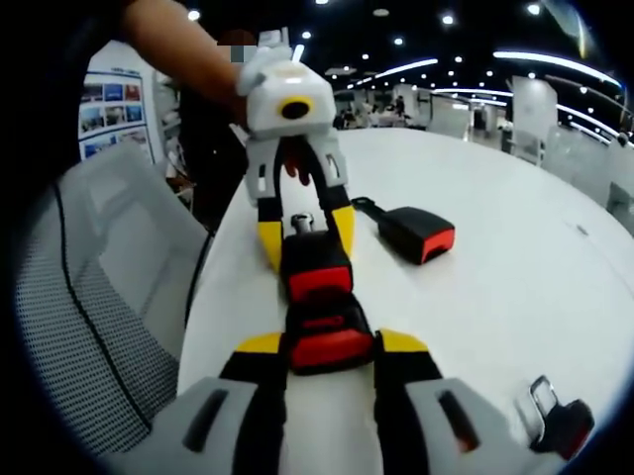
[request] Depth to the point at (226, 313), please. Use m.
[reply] 0.154
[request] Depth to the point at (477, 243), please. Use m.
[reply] 0.187
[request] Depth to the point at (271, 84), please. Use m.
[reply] 0.117
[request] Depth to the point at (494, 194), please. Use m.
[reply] 0.294
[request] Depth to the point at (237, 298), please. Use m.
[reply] 0.168
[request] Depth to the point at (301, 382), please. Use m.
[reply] 0.104
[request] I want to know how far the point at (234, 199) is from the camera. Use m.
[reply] 0.389
